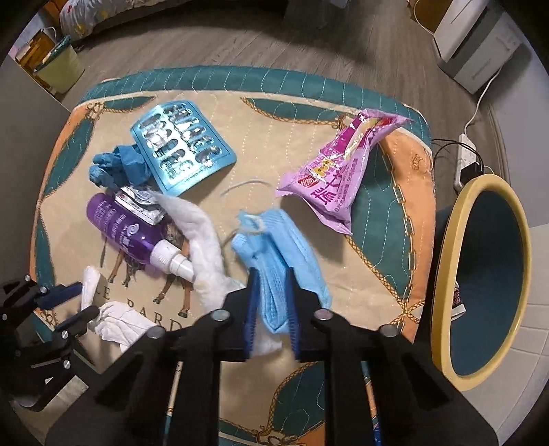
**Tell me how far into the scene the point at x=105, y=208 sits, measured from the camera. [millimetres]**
139

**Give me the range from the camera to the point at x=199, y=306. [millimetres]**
154

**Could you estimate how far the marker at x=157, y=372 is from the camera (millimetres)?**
Not in this picture

